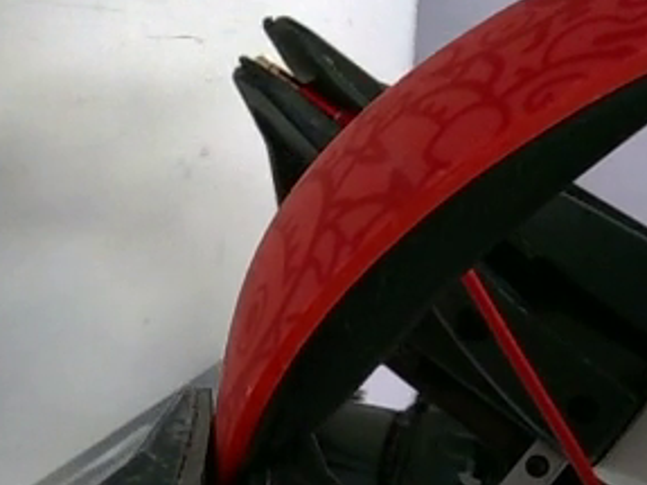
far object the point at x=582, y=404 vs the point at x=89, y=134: point at x=89, y=134
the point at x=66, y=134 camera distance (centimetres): 30.6
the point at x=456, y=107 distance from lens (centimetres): 9.9
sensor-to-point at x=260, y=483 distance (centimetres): 10.0
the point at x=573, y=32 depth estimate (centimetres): 9.8
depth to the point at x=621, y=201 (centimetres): 73.7
